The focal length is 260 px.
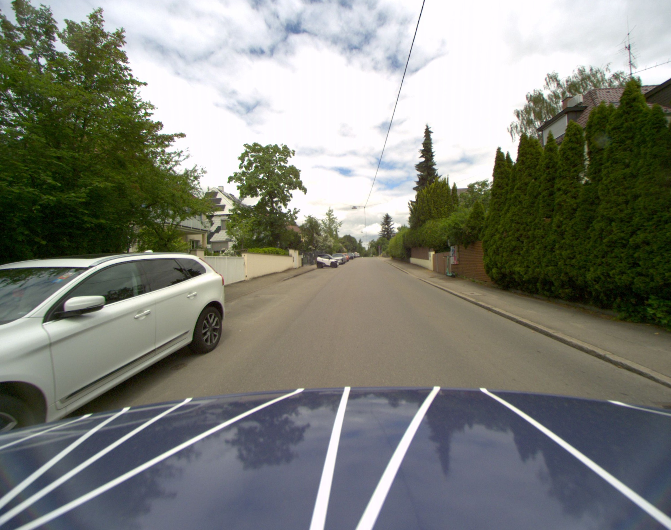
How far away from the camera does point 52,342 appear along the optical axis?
2.37 m

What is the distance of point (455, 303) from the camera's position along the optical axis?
8416mm

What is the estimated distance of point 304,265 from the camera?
1182 inches

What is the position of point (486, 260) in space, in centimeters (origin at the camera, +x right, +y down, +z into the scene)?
(581, -20, 989)

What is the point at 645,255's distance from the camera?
4.47 m

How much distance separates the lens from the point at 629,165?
190 inches

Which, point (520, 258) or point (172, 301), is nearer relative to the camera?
point (172, 301)

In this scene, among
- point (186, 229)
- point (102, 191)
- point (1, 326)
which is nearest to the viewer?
point (1, 326)

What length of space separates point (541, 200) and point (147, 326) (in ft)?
30.7

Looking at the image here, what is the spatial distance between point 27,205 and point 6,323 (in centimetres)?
314

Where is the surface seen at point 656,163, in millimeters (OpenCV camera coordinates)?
(5695, -1795, 4347)

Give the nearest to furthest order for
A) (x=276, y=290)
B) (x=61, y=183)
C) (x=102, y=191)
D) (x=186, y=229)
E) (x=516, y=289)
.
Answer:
(x=102, y=191) → (x=61, y=183) → (x=516, y=289) → (x=276, y=290) → (x=186, y=229)

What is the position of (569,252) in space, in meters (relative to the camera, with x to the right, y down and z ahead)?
(5.65, -0.31, 6.10)

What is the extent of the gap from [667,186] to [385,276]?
546 inches

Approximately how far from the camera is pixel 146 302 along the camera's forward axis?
3.49 metres

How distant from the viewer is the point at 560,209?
250 inches

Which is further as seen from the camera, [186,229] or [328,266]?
[328,266]

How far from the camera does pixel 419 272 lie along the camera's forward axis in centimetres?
1895

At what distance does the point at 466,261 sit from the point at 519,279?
17.1 ft

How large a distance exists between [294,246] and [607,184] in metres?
45.2

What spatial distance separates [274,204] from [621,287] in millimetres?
24688

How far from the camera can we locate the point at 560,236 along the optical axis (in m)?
6.35

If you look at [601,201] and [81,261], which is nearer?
[601,201]
